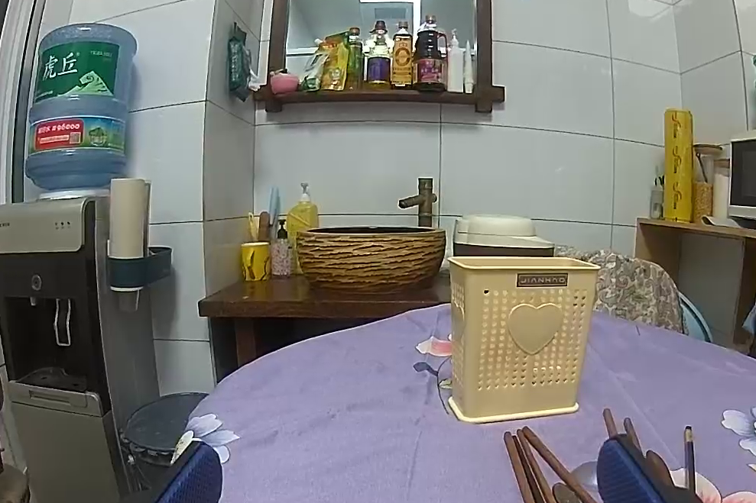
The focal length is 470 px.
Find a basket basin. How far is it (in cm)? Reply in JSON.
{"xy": [346, 258], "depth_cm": 105.0}
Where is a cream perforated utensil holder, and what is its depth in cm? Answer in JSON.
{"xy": [520, 313], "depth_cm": 42.8}
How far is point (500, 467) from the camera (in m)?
0.370
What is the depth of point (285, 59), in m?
1.343
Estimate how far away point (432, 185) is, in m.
1.360
